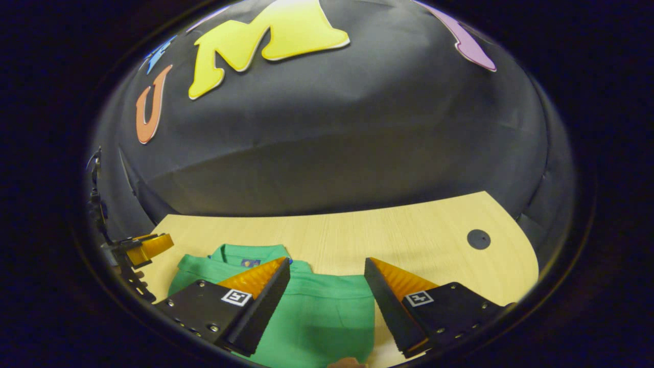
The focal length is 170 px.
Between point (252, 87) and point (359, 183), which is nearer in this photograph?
point (252, 87)

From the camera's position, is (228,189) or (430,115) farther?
(228,189)

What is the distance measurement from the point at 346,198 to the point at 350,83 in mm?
236

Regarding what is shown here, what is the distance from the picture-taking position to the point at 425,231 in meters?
0.24

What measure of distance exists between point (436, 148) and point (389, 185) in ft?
0.40

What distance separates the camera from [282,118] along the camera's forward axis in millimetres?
231

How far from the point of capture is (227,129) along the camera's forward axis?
242 millimetres

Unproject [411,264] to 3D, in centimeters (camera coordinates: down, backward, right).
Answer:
(12.7, -19.4, 12.2)

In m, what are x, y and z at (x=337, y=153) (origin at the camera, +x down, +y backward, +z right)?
(-0.064, -0.263, 0.015)

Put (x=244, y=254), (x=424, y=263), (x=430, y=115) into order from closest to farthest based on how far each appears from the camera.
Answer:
(x=424, y=263), (x=430, y=115), (x=244, y=254)

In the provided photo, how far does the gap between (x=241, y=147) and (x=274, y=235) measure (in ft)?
0.65

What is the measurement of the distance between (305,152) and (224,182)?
8.10 inches

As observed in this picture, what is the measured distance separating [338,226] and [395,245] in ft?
0.36

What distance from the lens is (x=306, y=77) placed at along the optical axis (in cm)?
19.3

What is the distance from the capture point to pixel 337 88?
0.20m

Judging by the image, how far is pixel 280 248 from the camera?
0.25 m

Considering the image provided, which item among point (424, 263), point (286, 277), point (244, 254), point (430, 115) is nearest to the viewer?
point (286, 277)

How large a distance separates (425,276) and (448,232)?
0.10 metres

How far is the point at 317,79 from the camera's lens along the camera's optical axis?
0.19 metres

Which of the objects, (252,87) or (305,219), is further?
(305,219)

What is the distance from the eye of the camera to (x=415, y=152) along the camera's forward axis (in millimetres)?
254

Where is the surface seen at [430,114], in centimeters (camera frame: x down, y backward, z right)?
(-13.9, -20.8, 17.0)

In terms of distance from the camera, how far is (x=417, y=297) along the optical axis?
60 millimetres
